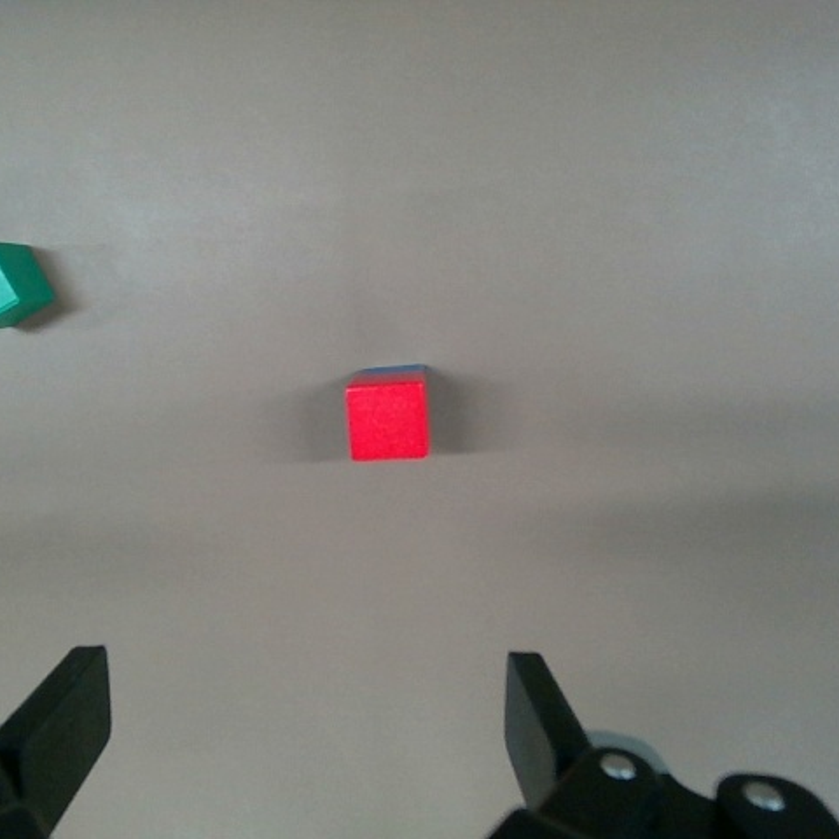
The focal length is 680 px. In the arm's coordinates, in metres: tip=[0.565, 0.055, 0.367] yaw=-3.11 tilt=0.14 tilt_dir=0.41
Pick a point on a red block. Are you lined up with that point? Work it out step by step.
Red block: at (387, 401)
Where the gripper would land: (393, 445)
Error right in the image: about -0.003 m
Error up in the image: about 0.028 m
Image right, in the arm's axes = (cos(yaw), sin(yaw)) = (cos(-3.11), sin(-3.11)) = (-1.000, -0.032)
Image up, in the arm's axes = (-sin(yaw), cos(yaw)) = (0.032, -1.000)
Move = error right * image right + error up * image up = -0.003 * (-1.000, -0.032) + 0.028 * (0.032, -1.000) = (0.004, -0.028) m
Target = tip + move = (0.565, 0.055) + (0.004, -0.028) = (0.569, 0.027) m
Distance to move = sqrt(0.004^2 + (-0.028)^2) = 0.028 m
Lined up (within 0.02 m)? 0.028 >= 0.02, so no
